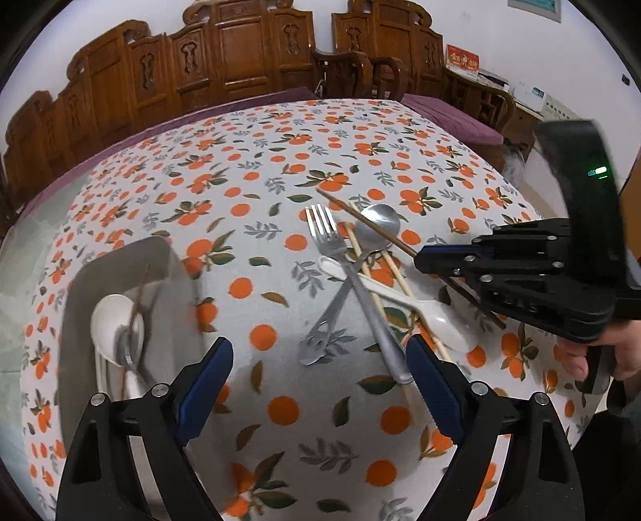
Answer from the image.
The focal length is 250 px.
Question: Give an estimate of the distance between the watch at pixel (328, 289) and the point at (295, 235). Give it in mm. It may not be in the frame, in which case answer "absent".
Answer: absent

